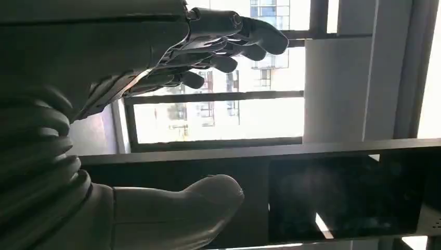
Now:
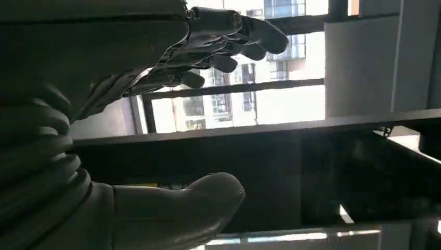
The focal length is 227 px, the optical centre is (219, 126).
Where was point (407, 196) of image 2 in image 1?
[362, 217]
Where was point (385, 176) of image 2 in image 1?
[343, 199]
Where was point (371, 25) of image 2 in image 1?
[348, 44]
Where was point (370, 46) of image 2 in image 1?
[346, 63]
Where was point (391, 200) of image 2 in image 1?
[348, 220]
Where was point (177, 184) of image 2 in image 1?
hidden
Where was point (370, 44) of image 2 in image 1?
[346, 61]
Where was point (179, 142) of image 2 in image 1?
[157, 166]
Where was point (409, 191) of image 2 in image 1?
[363, 212]
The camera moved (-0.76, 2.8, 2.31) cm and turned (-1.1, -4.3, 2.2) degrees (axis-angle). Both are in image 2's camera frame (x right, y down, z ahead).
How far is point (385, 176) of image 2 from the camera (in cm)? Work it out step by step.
In image 1: (343, 199)
Lens distortion: small
Corrected for the turn = (343, 199) rotated by (1.1, 4.3, -2.2) degrees = (368, 192)
Shift in x = 368 − 385 = -17 px
Pixels from centre = 368 − 219 = 149 px
Depth = (focal length × move right − pixels from centre × move ahead) / shift = (227 × (-0.76) − 149 × 2.31) / (-17) = (-172.52 − 344.19) / (-17) = -516.71 / (-17) = 30.4 cm
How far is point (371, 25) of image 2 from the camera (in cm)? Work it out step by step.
In image 1: (348, 44)
Lens distortion: small
Corrected for the turn = (348, 44) rotated by (1.1, 4.3, -2.2) degrees = (369, 30)
Shift in y = 30 − 25 = 5 px, too small to triangulate
Estimated depth ≈ 185.8 cm
